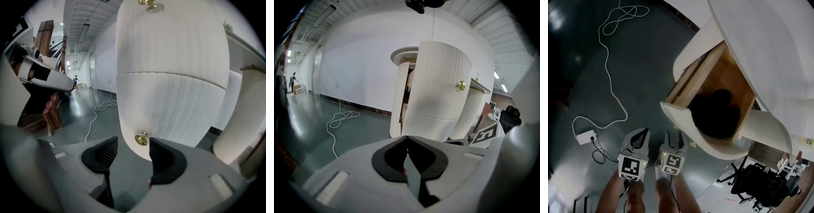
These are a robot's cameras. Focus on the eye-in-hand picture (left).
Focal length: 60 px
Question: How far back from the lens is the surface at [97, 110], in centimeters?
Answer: 91 centimeters.

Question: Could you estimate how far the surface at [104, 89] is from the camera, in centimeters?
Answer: 197 centimeters.

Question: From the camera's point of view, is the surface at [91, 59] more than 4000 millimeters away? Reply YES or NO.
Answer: NO.

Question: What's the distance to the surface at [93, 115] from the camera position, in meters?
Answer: 0.80 meters.

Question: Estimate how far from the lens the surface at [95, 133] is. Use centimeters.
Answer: 52 centimeters.

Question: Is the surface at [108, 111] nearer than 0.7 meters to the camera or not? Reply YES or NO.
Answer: NO.

